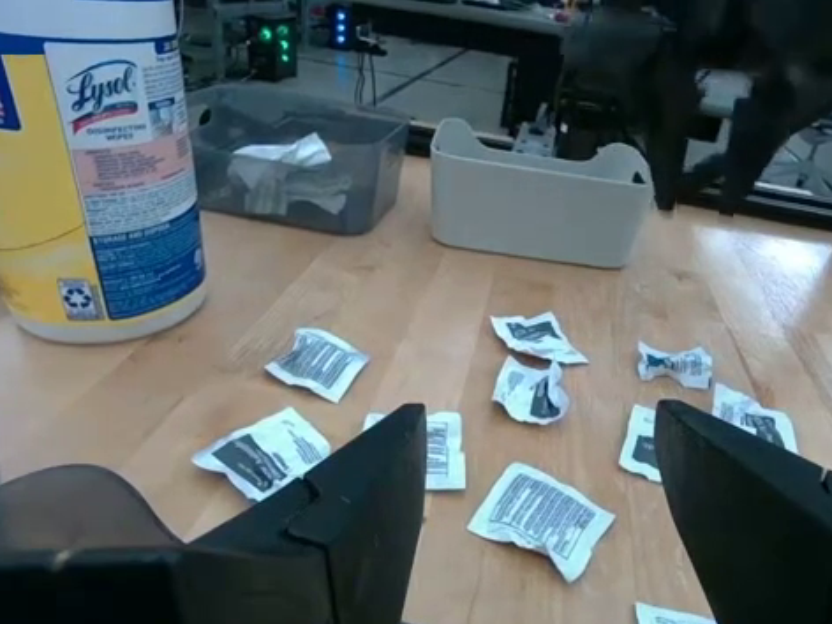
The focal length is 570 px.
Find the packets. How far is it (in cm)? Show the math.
Pixel: (536, 515)
Edges: (489, 493), (594, 547)
Size in pixels = √((594 - 489)² + (547 - 493)²) = 118 px
Physical size ≈ 5.3 cm
Depth = focal length · physical size / size in pixels = 570 · 5.3 / 118 = 25.6 cm
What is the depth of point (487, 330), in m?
0.394
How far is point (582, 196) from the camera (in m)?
0.438
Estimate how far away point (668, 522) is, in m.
0.270
